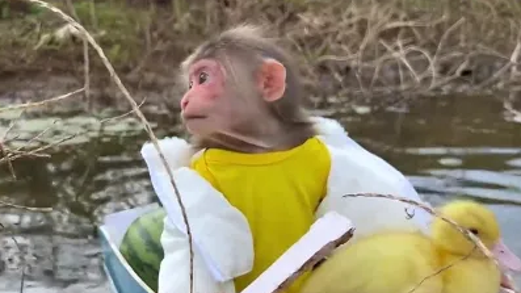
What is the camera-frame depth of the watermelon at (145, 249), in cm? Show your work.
Edges: (158, 207), (155, 292)
Physical size across the view: about 8.3 cm
Size in the image = sqrt((158 - 155)^2 + (292 - 207)^2) = 85 px
Focal length: about 710 px
Distance = focal length * physical size / size in the image = 710 * 8.3 / 85 = 69.3 cm
